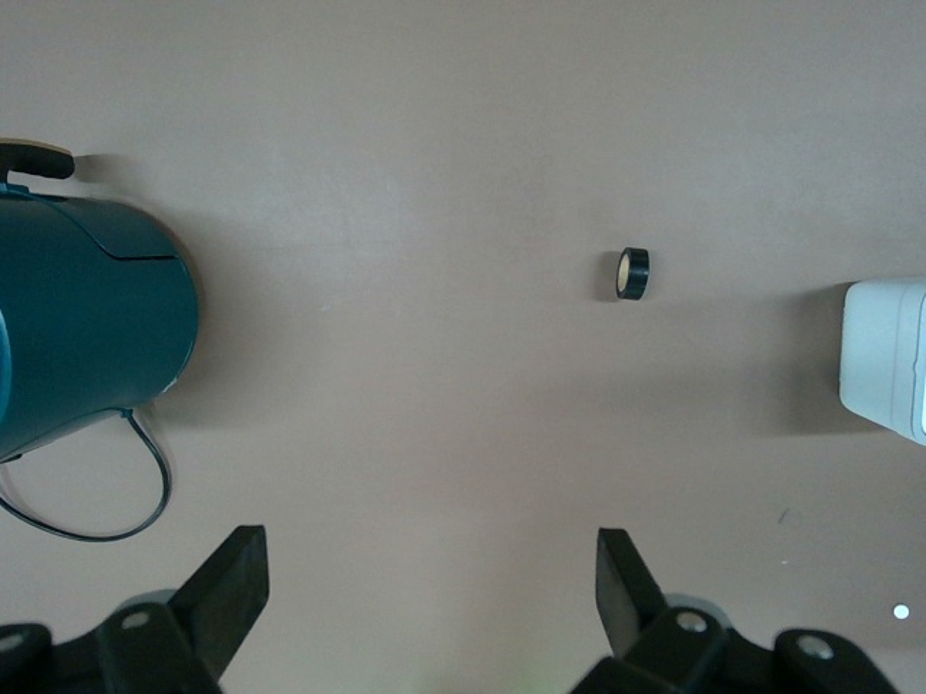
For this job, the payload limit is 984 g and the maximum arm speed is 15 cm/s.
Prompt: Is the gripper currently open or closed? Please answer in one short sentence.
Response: The gripper is open.

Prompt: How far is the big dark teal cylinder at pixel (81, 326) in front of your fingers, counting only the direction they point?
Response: about 27.8 centimeters

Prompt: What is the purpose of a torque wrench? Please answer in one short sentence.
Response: A torque wrench is used to tighten a fastener to a specified torque.

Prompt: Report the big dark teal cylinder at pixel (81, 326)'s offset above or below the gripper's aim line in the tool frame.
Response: up 5.9 centimeters

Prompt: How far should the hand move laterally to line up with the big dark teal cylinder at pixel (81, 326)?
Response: left 29.3 centimeters

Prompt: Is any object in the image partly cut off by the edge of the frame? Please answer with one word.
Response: Yes

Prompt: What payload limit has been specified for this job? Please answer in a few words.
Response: 984 g

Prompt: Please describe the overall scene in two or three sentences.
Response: A large dark teal rounded object with a thin dark loop is partly visible on the left of a plain, pale surface. A small black ring-shaped object lies right of centre, and a pale blue object with rounded corners is partly visible at the right edge. Two black gripper fingers extend into view from the bottom.

